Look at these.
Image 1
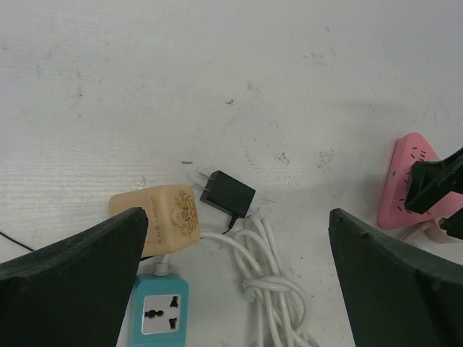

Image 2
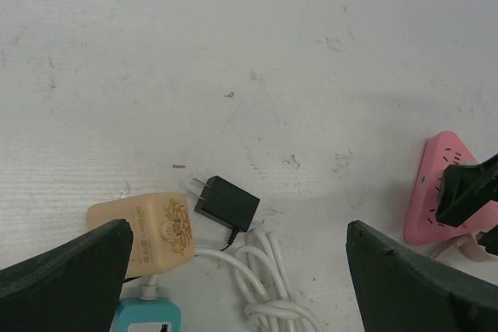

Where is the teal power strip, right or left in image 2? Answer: left
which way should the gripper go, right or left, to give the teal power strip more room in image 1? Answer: right
